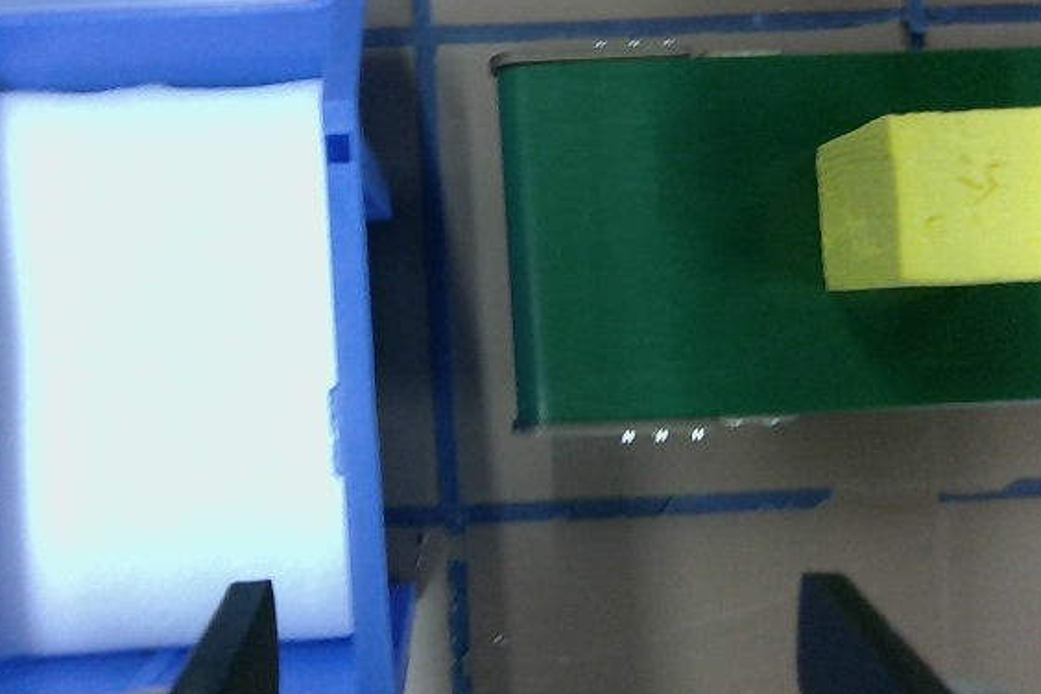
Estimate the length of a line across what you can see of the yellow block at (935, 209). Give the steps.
Physical span ≈ 6.4 cm
Opposite edges: (932, 113), (939, 285)
Span in the image = sqrt((939 - 932)^2 + (285 - 113)^2) = 172 px
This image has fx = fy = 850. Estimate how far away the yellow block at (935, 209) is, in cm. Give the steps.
Distance = focal length * physical span / span in the image = 850 * 6.4 / 172 = 31.6 cm
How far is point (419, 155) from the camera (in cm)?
42.8
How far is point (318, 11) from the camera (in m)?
0.364
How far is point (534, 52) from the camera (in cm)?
42.7
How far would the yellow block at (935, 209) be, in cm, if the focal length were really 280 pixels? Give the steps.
Distance = focal length * physical span / span in the image = 280 * 6.4 / 172 = 10.4 cm
